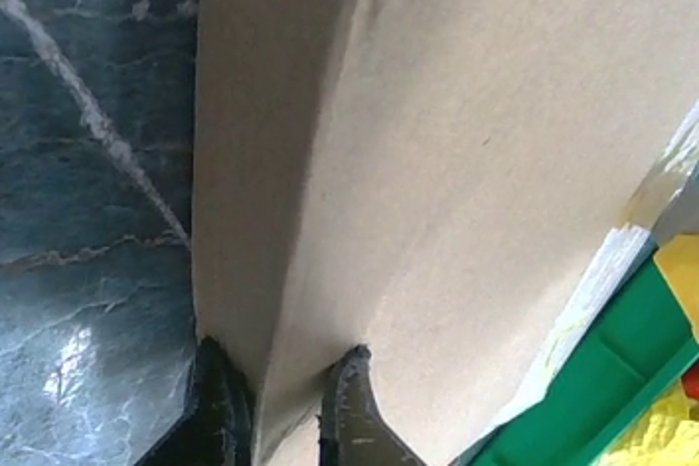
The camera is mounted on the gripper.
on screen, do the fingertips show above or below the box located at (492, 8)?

below

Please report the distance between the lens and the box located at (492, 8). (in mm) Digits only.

78

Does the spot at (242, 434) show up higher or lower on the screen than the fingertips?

lower

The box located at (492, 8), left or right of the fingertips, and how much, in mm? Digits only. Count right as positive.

22

